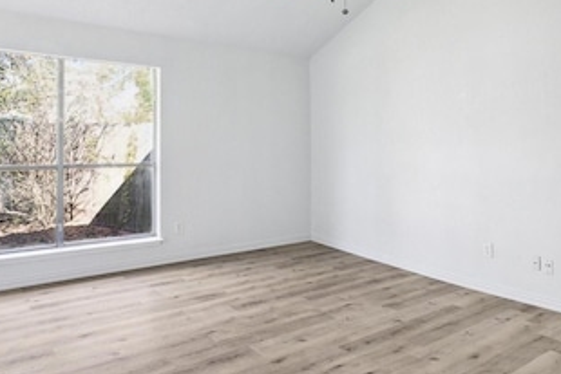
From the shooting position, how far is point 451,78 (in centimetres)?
426

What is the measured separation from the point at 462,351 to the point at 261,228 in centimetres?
336

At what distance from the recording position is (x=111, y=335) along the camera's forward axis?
353cm

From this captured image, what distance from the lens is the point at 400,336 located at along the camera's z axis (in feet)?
10.8

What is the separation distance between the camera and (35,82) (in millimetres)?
4694

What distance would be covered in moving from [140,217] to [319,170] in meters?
2.24

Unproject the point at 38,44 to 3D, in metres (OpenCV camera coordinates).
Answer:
(-2.22, -1.35, 4.57)

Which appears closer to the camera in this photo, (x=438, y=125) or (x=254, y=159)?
(x=438, y=125)

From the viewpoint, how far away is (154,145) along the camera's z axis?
5.36m

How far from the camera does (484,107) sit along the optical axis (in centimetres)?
398

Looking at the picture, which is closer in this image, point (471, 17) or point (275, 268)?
point (471, 17)

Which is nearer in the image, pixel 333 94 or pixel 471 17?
pixel 471 17

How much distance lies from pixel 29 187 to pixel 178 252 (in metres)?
1.60

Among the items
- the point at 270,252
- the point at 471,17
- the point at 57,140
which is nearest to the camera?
the point at 471,17

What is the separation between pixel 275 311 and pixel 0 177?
2827 millimetres

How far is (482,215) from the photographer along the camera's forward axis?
13.5 feet

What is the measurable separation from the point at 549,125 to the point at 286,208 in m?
3.46

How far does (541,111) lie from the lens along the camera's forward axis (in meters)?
3.55

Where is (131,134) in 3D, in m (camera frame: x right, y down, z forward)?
(-1.57, -0.59, 5.29)

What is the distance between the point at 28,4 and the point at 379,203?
3897 millimetres

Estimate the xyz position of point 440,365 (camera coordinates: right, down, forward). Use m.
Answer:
(0.95, 1.03, 2.86)

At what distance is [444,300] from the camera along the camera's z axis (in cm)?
398

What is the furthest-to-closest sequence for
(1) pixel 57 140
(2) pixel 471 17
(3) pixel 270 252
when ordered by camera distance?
(3) pixel 270 252 > (1) pixel 57 140 > (2) pixel 471 17
